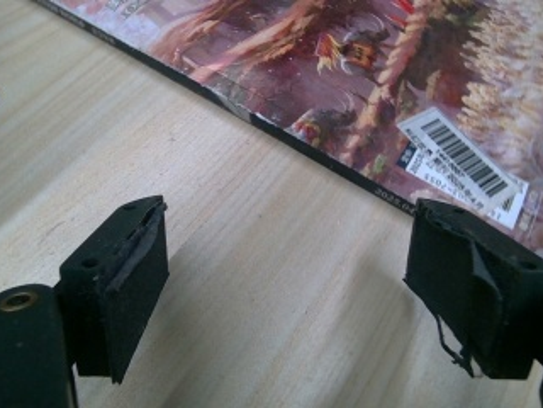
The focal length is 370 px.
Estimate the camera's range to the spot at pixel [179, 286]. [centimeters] Looks like 10.2 cm.
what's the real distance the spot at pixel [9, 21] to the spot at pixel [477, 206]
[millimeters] roughly 191 mm
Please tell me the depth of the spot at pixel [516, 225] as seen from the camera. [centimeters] About 12.0 cm.
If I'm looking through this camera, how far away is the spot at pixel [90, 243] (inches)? Roughly 2.7 in.
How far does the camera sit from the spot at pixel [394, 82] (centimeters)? Roughly 14.1 cm from the viewpoint.
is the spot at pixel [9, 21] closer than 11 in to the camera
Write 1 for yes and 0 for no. 1
